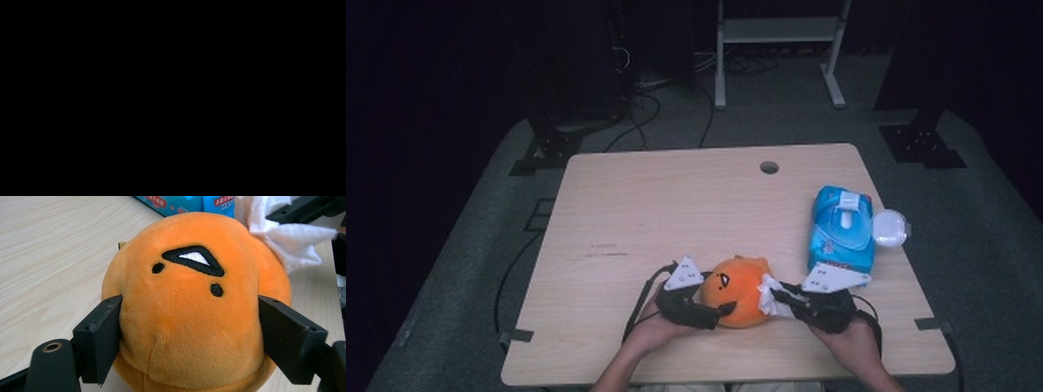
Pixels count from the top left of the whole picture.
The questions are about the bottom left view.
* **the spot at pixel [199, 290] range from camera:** 7.1cm.
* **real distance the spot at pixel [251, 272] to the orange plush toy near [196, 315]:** 3.6cm.
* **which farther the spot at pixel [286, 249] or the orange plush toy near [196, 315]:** The spot at pixel [286, 249].
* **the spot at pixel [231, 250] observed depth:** 8.0cm.
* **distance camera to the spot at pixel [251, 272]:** 8.2cm.
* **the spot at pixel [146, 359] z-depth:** 6.8cm.
